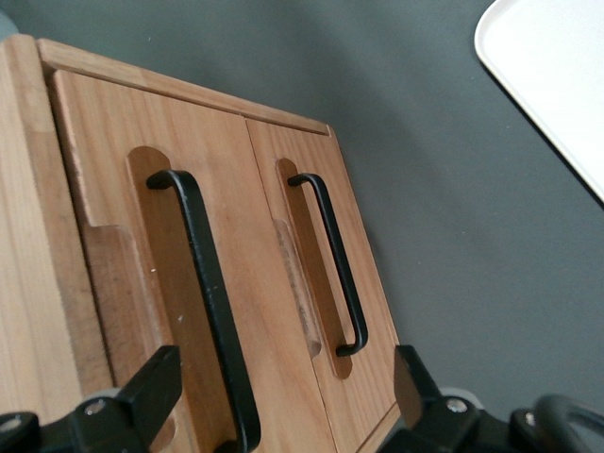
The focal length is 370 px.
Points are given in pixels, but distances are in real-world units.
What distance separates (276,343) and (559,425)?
202 millimetres

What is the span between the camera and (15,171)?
0.184 m

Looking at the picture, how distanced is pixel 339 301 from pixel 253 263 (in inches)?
4.32

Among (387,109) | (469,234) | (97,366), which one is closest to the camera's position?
(97,366)

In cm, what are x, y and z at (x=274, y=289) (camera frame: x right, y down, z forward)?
(-2.5, 4.8, 28.3)

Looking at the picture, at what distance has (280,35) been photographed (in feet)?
1.607

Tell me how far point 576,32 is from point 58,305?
1.413 feet

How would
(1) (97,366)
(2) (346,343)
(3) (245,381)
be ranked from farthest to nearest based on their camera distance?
(2) (346,343), (3) (245,381), (1) (97,366)

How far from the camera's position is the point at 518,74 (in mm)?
338

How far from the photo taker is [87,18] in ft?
2.488

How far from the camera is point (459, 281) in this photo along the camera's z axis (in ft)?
1.280

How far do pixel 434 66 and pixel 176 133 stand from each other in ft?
0.926

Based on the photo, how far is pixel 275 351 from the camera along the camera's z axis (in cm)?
26.3

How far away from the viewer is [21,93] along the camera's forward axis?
18.0 cm

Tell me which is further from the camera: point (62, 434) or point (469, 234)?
point (469, 234)

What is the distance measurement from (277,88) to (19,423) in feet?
1.561

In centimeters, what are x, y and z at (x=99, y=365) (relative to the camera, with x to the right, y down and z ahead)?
(-10.0, 6.7, 17.4)

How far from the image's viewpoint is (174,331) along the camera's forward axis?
0.201 meters

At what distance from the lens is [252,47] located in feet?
1.705

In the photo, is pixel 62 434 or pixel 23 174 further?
pixel 23 174

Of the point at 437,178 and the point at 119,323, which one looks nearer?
the point at 119,323

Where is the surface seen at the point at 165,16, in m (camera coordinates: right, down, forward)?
(-0.241, -0.361, 0.617)
